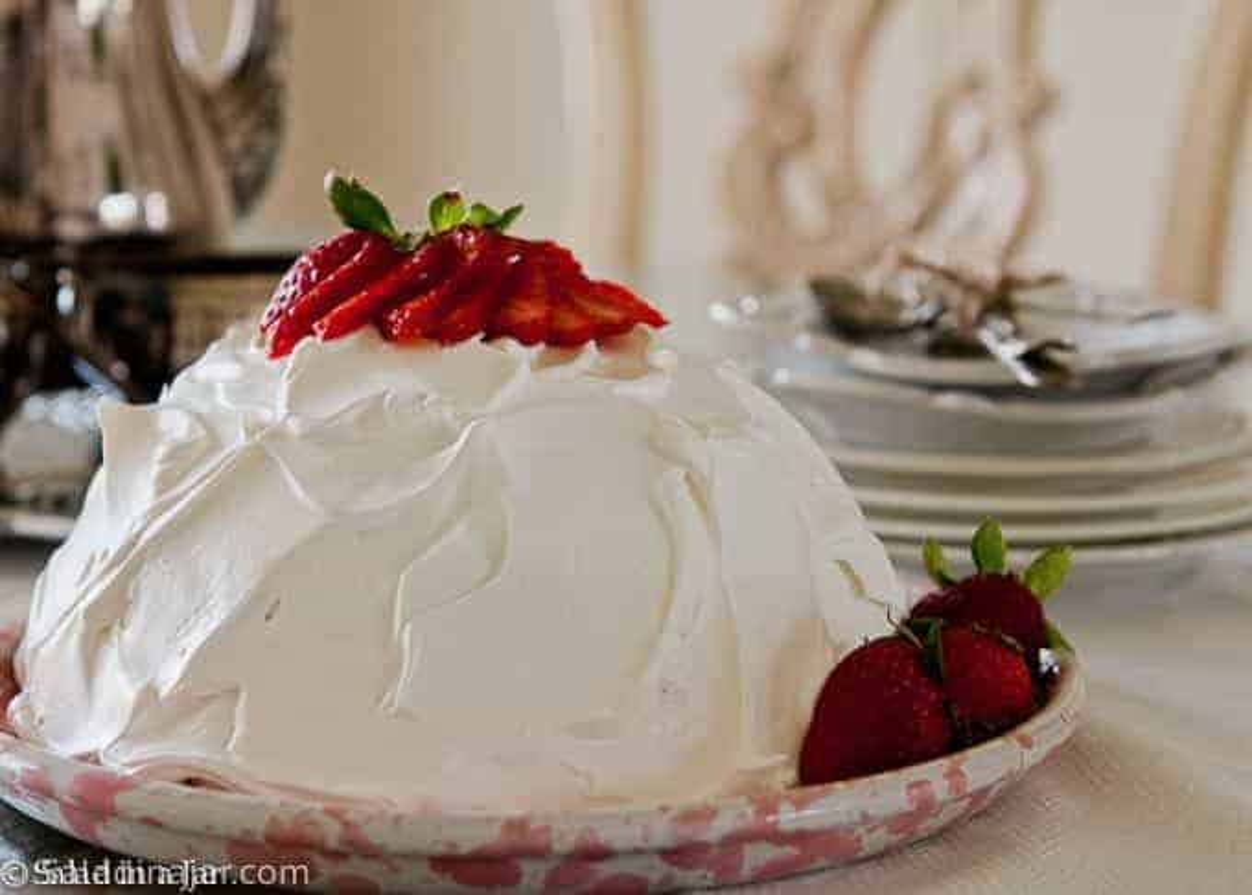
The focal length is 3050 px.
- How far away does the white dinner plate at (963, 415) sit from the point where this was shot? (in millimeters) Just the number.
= 1024
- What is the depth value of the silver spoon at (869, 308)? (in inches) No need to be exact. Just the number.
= 44
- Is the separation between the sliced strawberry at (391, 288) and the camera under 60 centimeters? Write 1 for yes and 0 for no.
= 0
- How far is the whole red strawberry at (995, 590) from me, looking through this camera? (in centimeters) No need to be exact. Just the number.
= 78
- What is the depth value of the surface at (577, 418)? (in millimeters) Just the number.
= 734
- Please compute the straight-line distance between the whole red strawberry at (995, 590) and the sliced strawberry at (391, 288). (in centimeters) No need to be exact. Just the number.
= 17
